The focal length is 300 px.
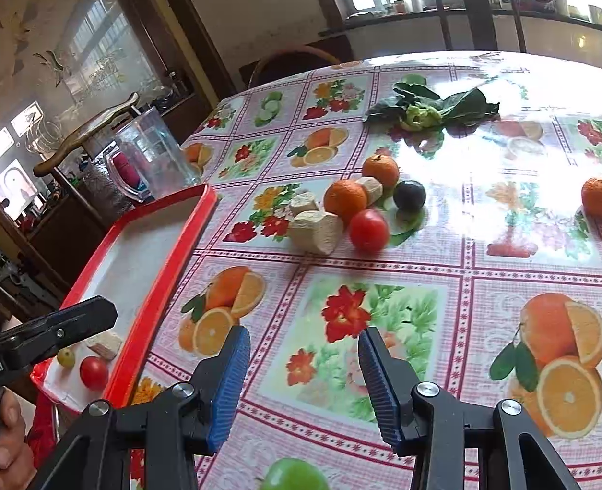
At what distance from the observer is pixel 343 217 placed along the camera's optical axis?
0.238m

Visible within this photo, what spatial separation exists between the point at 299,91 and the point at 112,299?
43.6 centimetres

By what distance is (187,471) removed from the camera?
0.048 meters

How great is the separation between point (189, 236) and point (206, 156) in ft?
0.792

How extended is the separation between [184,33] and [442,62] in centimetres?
173.8

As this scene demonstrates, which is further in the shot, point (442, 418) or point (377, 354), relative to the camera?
point (377, 354)

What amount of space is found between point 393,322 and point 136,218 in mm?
417

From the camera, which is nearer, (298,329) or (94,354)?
(298,329)

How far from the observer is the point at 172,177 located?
40.8cm

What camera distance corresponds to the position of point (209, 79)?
5.353ft

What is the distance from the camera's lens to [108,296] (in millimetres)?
320

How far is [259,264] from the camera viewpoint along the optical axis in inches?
10.05

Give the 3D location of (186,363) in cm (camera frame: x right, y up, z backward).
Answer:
(-8.9, -9.2, -20.4)

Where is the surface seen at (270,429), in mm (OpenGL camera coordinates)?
(-18, -107, -148)

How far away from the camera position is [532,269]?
0.152 m

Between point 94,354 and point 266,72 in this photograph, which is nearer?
point 94,354

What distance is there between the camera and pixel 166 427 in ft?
0.192
